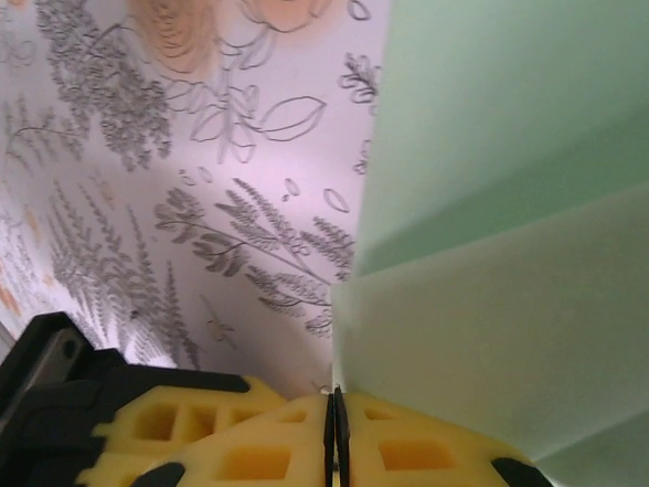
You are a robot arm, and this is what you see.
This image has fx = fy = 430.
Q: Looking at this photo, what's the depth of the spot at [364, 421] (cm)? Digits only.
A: 7.5
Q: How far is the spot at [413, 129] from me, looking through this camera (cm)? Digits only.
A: 7.7
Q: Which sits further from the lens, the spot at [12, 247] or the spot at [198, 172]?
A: spot at [12, 247]
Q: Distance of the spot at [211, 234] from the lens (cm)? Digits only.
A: 13.3
